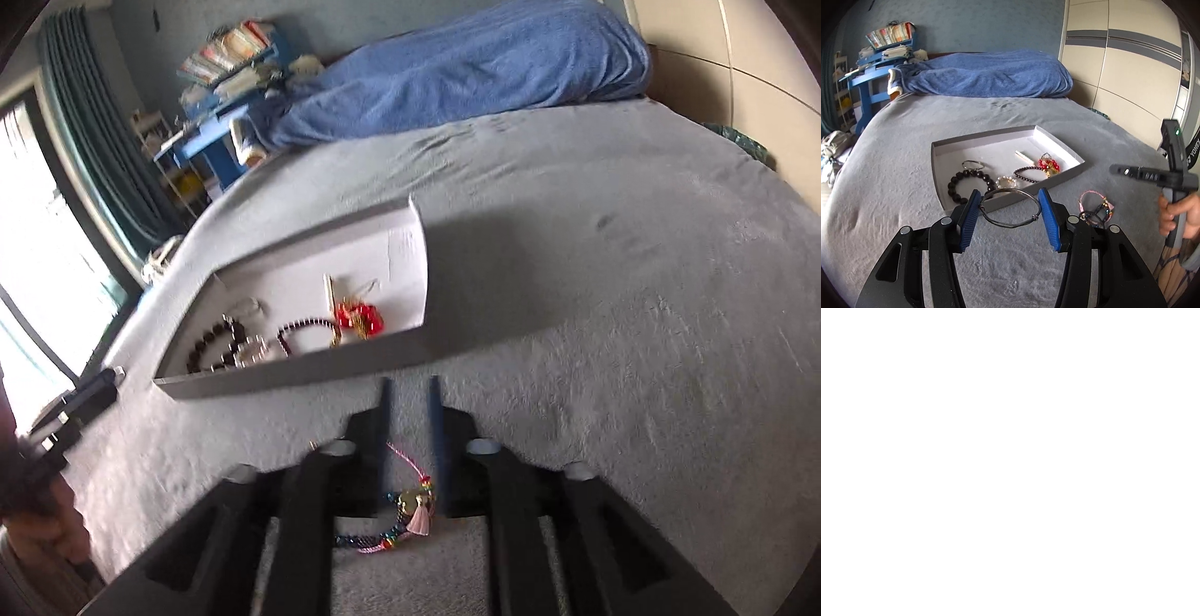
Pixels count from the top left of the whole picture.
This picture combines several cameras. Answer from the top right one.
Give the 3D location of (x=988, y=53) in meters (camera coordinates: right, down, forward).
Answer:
(-0.200, -0.916, 1.052)

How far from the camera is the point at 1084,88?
1.452m

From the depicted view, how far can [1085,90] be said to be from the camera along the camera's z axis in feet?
4.775

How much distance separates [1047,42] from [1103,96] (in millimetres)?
1099

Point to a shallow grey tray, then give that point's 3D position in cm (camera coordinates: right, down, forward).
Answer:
(1067, 175), at (11.4, 3.8, 27.6)

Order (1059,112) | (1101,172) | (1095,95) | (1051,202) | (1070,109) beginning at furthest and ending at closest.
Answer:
(1095,95) > (1070,109) > (1059,112) > (1101,172) > (1051,202)

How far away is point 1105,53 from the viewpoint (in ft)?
3.334

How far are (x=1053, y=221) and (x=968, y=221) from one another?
0.169 ft

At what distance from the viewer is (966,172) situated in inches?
10.34

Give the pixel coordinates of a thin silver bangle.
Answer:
(1011, 225)

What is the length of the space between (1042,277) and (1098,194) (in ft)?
0.675

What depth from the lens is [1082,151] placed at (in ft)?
1.331

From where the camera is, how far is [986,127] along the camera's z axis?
46.4 cm

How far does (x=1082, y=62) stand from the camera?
1363mm

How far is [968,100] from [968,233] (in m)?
0.771

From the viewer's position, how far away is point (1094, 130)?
56.7 centimetres

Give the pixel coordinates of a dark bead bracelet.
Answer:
(956, 187)

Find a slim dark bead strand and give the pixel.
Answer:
(1026, 173)

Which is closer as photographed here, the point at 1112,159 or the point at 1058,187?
the point at 1058,187

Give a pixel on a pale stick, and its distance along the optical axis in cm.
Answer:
[1024, 157], 33.0 cm

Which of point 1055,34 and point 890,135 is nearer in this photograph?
point 890,135

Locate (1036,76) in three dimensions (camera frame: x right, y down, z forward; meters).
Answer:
(0.189, -0.581, 0.935)

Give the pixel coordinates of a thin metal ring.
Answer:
[972, 164]
